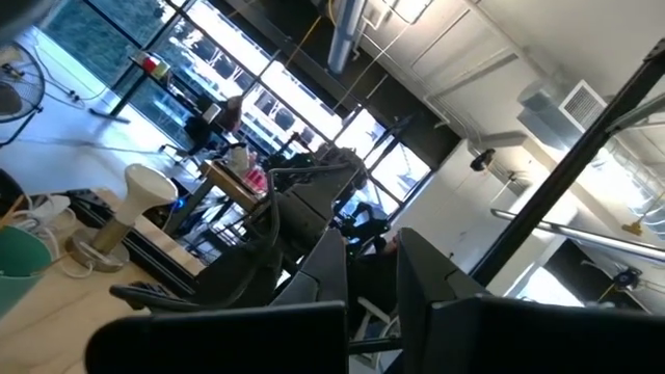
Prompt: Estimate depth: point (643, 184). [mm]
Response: Maybe 2706 mm.

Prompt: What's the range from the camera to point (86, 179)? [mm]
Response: It's roughly 2446 mm from the lens.

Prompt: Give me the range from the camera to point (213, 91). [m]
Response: Around 4.115 m.

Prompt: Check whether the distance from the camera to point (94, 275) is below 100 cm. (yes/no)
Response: yes

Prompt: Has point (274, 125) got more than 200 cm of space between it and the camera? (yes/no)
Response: yes

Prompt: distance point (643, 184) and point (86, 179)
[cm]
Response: Roughly 433.8 cm in a straight line.

